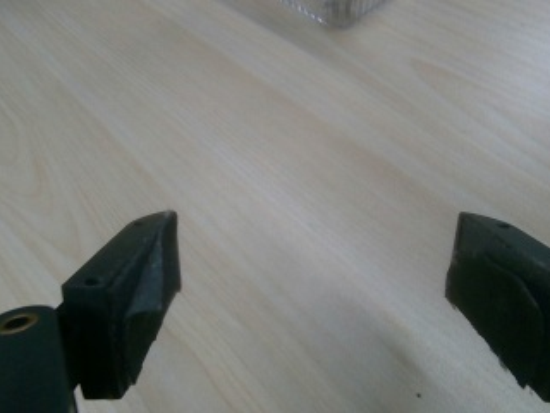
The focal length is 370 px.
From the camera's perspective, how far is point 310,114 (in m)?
0.194

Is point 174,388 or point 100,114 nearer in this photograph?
point 174,388

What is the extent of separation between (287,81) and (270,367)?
147mm

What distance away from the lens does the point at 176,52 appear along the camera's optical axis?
23.1 centimetres

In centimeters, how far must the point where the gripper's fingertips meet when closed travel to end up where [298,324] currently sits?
4.9

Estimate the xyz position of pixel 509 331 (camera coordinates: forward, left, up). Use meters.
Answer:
(0.076, -0.049, -0.026)

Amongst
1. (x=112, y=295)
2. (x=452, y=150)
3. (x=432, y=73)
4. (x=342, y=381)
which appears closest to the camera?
(x=112, y=295)

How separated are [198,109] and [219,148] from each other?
0.032m

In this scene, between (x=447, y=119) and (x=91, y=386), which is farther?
(x=447, y=119)

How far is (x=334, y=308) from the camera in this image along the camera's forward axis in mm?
144

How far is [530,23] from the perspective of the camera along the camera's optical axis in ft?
0.695

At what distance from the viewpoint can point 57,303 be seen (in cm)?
15.5

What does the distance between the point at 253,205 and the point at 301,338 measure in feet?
0.202

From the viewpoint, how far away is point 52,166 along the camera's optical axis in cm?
19.6

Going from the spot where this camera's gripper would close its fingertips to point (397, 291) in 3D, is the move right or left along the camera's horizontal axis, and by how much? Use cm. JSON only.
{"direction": "right", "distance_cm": 3.8}

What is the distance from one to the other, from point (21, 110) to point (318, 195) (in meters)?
0.184

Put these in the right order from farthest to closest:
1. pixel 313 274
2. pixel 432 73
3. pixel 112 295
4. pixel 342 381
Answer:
pixel 432 73
pixel 313 274
pixel 342 381
pixel 112 295

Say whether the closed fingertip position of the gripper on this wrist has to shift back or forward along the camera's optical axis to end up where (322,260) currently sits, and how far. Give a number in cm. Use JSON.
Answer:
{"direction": "forward", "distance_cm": 4.2}

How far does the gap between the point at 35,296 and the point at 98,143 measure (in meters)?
0.083

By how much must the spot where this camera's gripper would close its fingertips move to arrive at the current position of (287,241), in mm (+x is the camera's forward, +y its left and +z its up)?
(48, 5, -9)

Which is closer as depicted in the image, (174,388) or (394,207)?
(174,388)

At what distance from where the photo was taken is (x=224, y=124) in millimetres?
197

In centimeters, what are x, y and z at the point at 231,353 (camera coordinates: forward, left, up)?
(14.0, 1.6, -5.5)

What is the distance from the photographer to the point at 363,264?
0.152 m

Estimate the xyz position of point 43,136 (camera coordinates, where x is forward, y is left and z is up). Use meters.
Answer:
(0.207, 0.128, 0.039)

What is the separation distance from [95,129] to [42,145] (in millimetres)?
30

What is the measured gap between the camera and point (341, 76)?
20.6 cm
